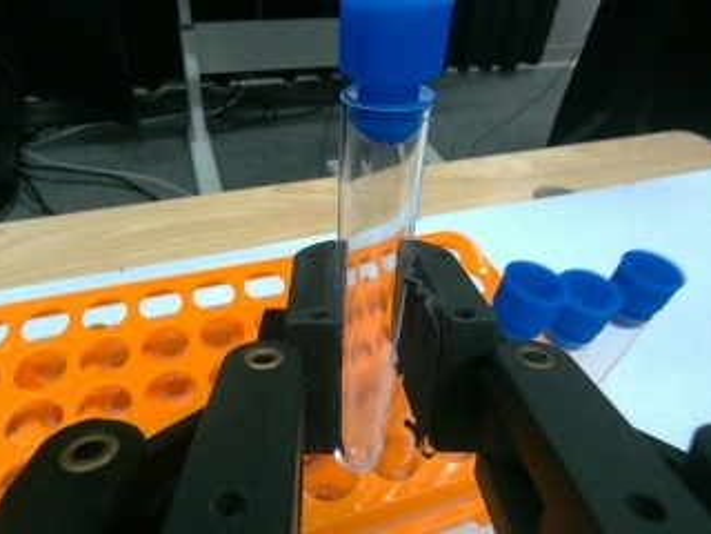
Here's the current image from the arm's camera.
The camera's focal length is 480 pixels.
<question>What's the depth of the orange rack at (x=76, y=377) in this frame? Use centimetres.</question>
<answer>approximately 17.1 centimetres</answer>
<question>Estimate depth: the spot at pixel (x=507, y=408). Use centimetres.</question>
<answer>approximately 6.8 centimetres</answer>
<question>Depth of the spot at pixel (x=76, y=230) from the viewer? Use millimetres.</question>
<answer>approximately 332 millimetres</answer>
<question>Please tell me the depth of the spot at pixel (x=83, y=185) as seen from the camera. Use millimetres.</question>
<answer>approximately 1415 millimetres</answer>
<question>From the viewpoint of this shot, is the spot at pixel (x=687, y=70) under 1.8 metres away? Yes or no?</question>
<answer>yes</answer>
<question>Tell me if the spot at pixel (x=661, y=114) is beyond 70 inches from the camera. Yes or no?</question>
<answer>no</answer>
